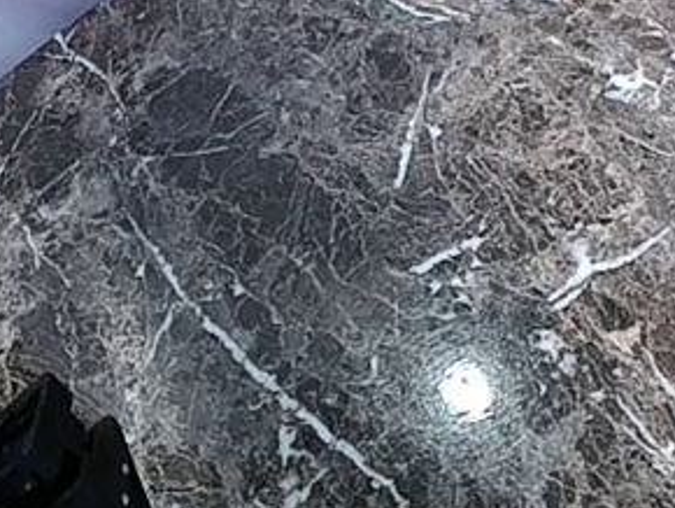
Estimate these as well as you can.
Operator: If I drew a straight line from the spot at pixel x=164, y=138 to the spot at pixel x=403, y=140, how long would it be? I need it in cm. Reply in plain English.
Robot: Straight-line distance, the spot at pixel x=164, y=138 to the spot at pixel x=403, y=140: 16.8 centimetres.
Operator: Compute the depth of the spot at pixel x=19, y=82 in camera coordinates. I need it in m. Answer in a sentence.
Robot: Along the camera's viewing axis, the spot at pixel x=19, y=82 is 0.634 metres out.
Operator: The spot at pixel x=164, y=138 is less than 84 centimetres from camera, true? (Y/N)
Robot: Y
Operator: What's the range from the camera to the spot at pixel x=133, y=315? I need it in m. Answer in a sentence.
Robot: Seen from the camera, the spot at pixel x=133, y=315 lies at a depth of 0.445 metres.
